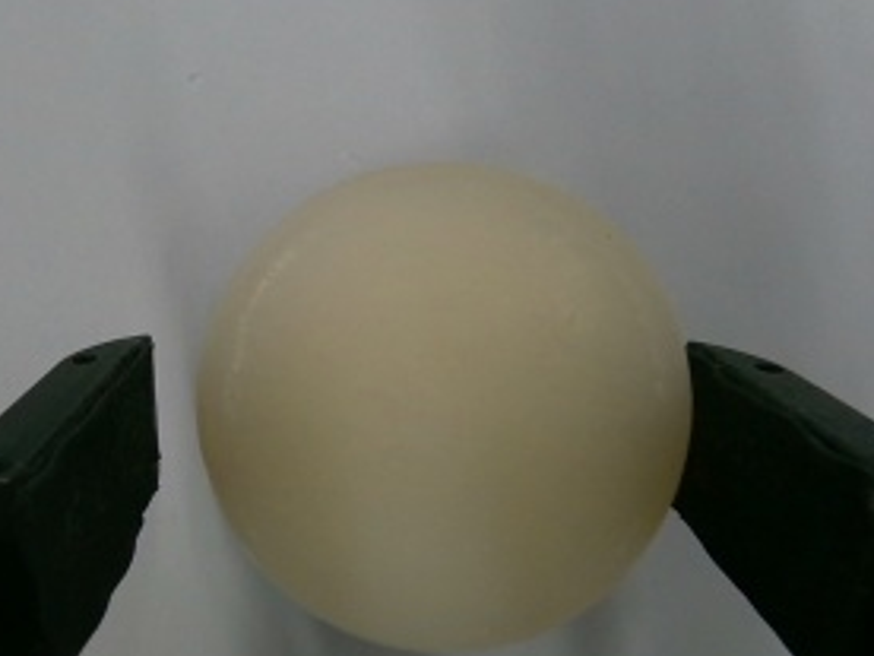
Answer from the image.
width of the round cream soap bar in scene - 6 centimeters
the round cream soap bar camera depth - 9 centimeters
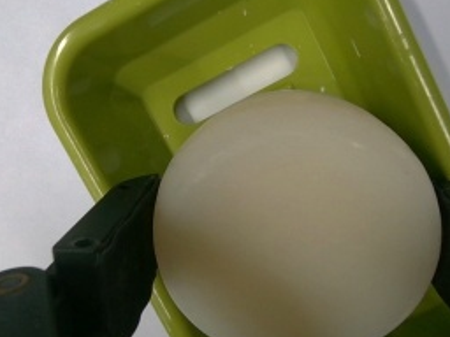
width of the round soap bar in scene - 6 centimeters
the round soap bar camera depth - 8 centimeters
